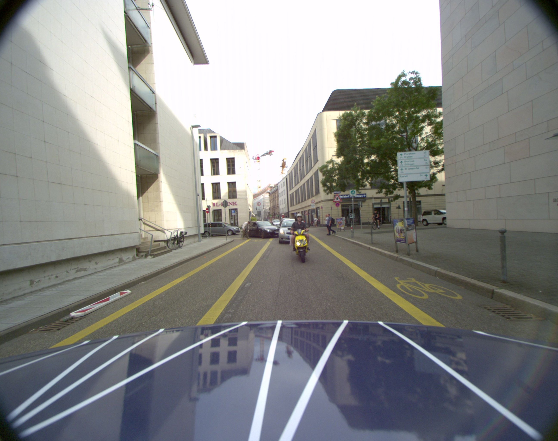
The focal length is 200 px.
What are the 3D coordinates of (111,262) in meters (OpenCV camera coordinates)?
(-5.99, 1.42, 6.97)

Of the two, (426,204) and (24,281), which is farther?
(426,204)

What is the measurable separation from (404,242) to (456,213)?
943 centimetres

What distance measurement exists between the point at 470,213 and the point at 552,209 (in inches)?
141

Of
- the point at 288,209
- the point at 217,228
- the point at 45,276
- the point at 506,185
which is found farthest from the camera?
the point at 288,209

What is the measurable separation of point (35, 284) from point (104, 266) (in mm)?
1969

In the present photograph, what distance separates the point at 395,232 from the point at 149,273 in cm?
883

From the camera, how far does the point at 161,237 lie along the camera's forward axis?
33.4 ft

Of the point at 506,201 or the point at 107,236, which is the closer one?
the point at 107,236

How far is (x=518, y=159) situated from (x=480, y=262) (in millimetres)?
7774

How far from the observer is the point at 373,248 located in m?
9.19

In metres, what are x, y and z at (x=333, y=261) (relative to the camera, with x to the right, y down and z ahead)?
(2.00, 1.47, 7.37)

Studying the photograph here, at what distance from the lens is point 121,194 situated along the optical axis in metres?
7.45

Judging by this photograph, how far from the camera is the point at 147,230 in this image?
1017 centimetres

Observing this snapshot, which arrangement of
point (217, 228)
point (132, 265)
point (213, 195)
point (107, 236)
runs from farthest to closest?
point (213, 195) → point (217, 228) → point (132, 265) → point (107, 236)

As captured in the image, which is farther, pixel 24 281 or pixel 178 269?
pixel 178 269

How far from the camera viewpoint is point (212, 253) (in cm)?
1075

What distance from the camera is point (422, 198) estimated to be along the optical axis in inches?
1221

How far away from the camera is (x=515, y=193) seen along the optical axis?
9357mm

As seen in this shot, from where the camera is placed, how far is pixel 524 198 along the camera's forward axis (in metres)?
9.03

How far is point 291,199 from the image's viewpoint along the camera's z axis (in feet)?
215

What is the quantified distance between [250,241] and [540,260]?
45.9ft

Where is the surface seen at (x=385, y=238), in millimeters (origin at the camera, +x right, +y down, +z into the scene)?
(6364, 930, 11822)
